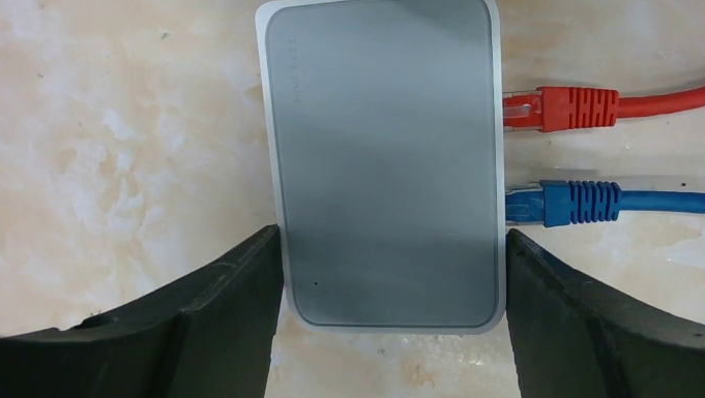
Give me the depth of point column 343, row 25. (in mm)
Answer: roughly 125 mm
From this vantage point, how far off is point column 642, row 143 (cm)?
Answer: roughly 13.3 cm
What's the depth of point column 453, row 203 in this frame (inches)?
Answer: roughly 5.0 in
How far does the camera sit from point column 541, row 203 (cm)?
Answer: roughly 13.3 cm
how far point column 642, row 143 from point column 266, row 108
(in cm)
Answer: roughly 11.8 cm
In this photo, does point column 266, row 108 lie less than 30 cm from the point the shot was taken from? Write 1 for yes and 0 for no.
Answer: 1
